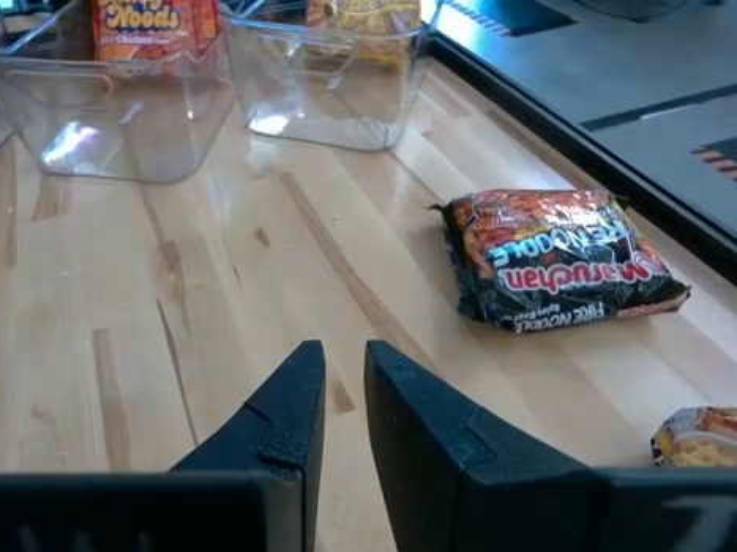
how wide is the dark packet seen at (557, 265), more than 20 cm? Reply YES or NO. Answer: NO
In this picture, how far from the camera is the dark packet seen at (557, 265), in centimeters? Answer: about 31 cm
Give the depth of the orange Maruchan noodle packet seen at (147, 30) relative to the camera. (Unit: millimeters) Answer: about 467 mm
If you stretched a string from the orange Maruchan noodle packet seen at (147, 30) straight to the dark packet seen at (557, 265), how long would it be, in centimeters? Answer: about 40 cm
